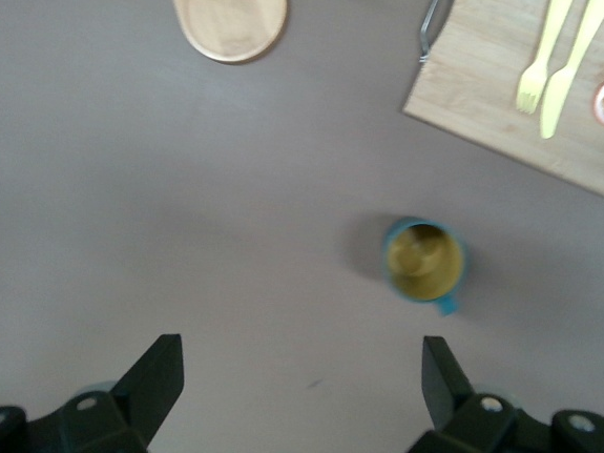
Vertically in the frame, which direction is the cup at (424, 262) from the bamboo cutting board at (483, 74): down or up?
A) down
B) up
=> A
left or right: gripper position relative to the cup at (424, 262) in the image?
A) right
B) left
=> B
Which way does the bamboo cutting board at (483, 74) need to move, left or right, to be horizontally centred in the photo?
A) right
B) left
=> B
